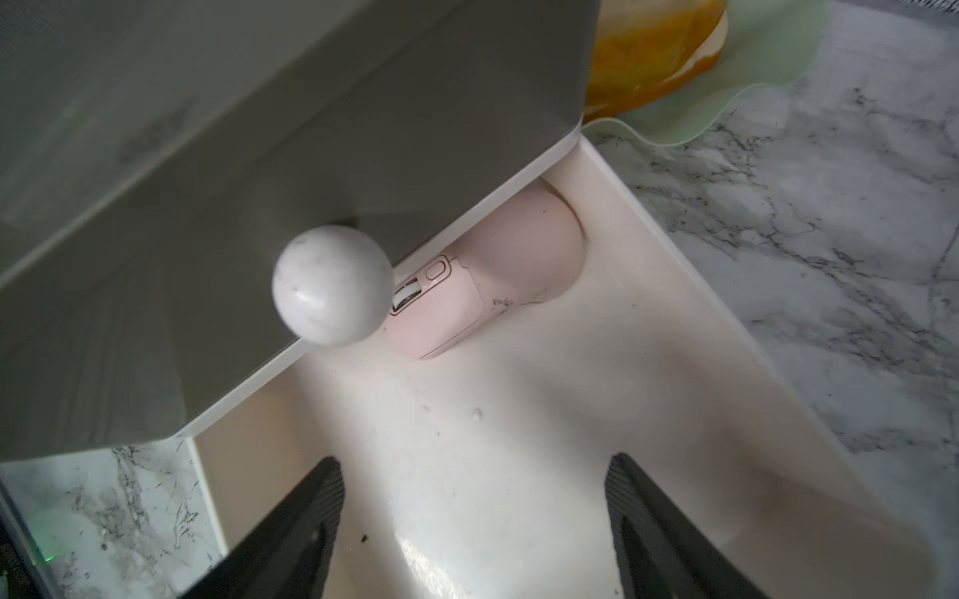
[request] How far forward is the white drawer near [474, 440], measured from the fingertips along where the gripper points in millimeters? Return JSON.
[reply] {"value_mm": 55}
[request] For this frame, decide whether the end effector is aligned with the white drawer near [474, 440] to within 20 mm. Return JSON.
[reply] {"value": false}
